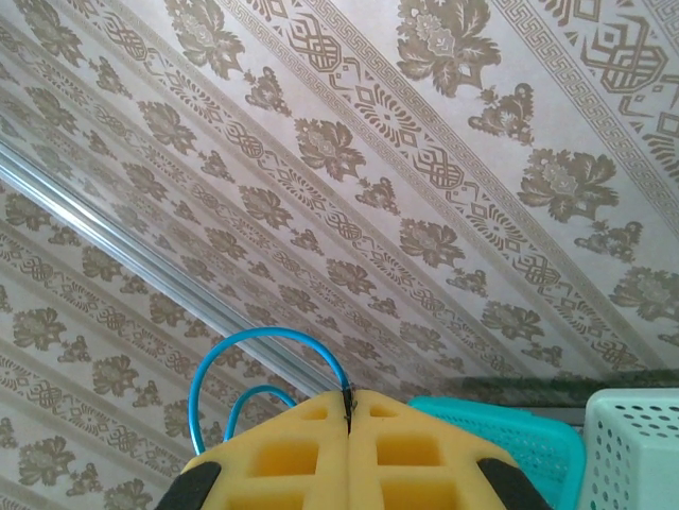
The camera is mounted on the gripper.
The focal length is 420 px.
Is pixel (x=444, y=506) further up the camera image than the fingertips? No
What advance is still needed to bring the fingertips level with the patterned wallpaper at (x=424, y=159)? 269 mm
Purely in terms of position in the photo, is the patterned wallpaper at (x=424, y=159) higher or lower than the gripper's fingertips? Higher
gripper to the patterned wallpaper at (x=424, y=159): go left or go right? Right
